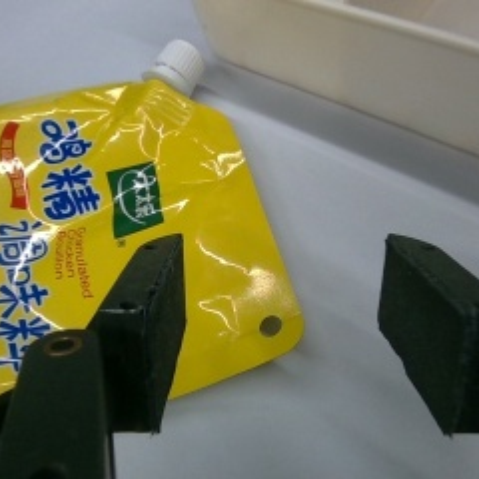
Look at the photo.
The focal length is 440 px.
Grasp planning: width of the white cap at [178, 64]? 19 mm.
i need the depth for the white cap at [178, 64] 180 mm.
